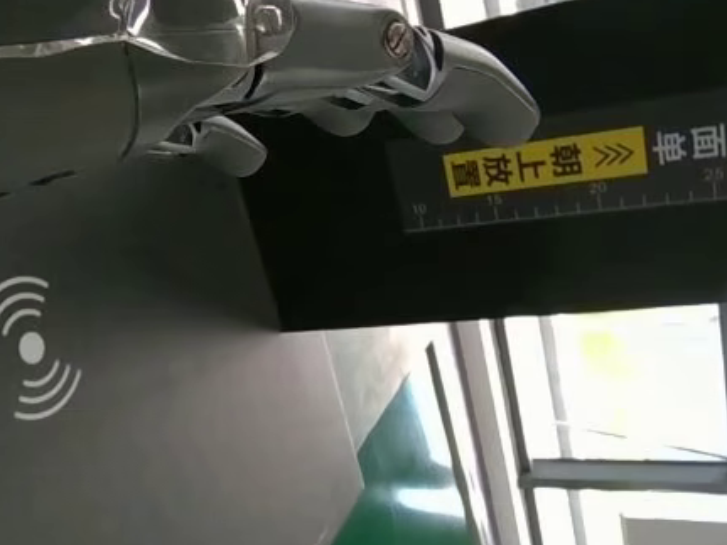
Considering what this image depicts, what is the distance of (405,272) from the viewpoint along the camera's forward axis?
1.379 ft

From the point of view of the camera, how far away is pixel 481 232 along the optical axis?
396mm

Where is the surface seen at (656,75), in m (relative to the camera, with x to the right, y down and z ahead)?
(0.135, -0.091, 0.337)

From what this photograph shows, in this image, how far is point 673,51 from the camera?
0.33 m

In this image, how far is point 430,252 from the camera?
41.0cm

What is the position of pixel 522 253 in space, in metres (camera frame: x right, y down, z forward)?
(0.085, -0.010, 0.392)

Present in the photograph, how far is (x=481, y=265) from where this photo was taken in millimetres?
403

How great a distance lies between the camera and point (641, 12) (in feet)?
1.08

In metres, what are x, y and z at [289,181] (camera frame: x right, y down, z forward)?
(-0.044, -0.053, 0.423)

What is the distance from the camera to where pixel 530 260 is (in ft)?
1.29

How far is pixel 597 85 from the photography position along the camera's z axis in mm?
346

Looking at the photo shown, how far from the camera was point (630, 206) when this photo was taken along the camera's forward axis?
0.36 metres
